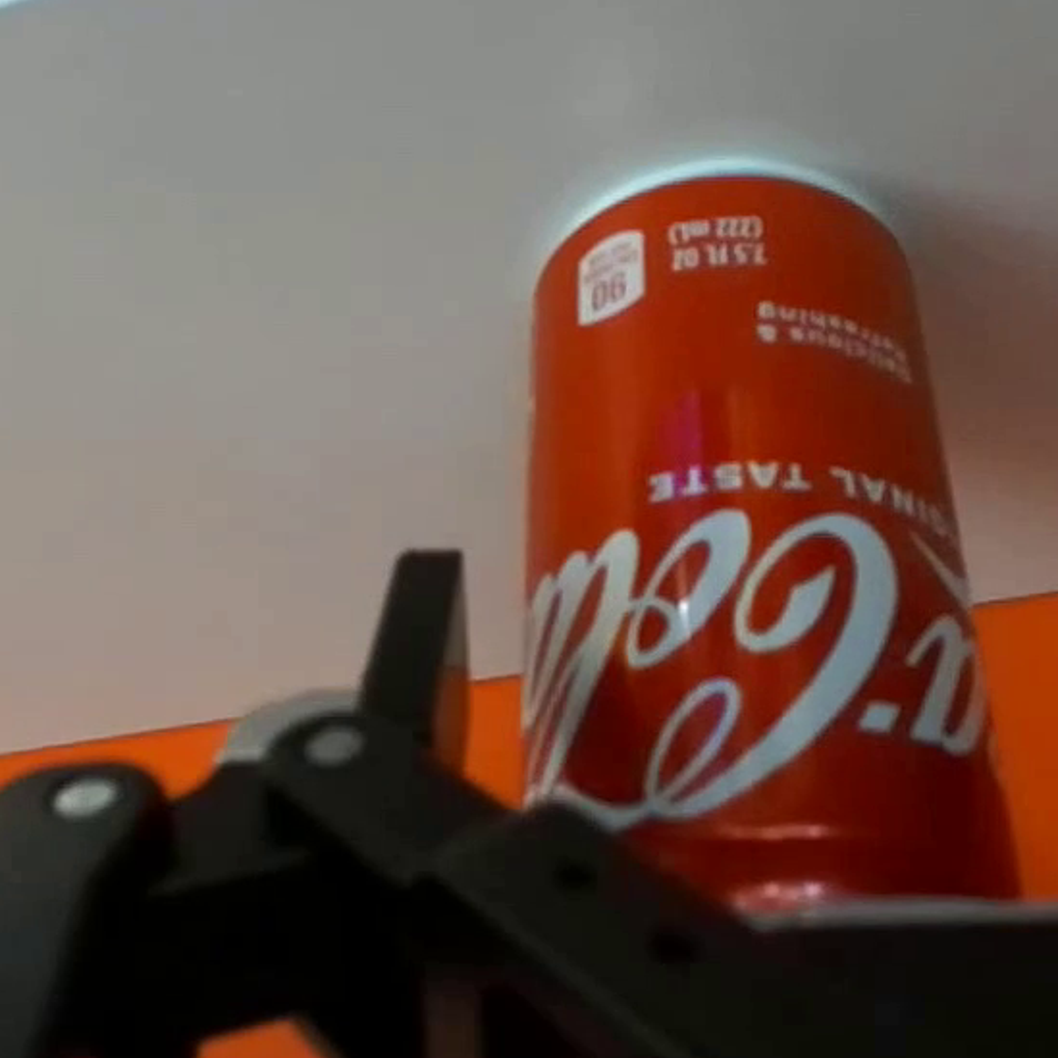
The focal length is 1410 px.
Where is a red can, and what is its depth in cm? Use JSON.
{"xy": [750, 650], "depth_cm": 14.8}
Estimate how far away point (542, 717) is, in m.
0.161
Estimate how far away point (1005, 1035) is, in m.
0.085
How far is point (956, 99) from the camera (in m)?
0.185
